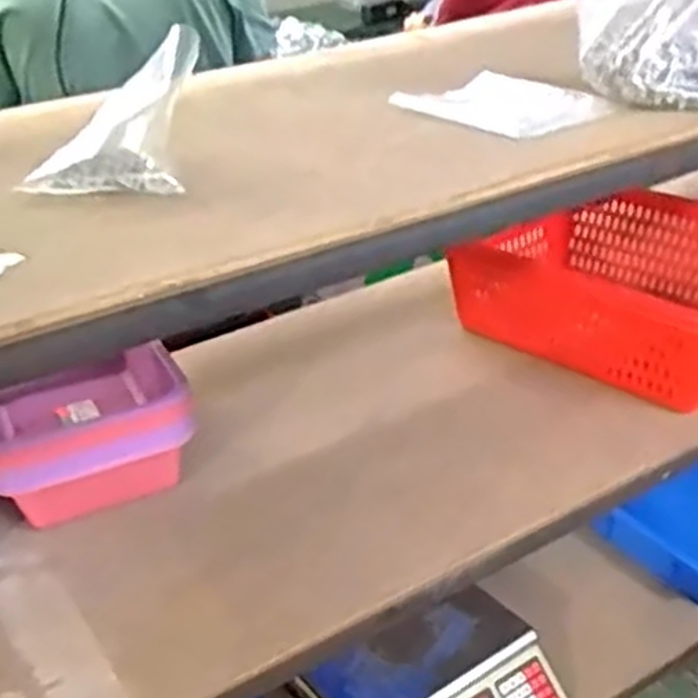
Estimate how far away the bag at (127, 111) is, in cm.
78.7
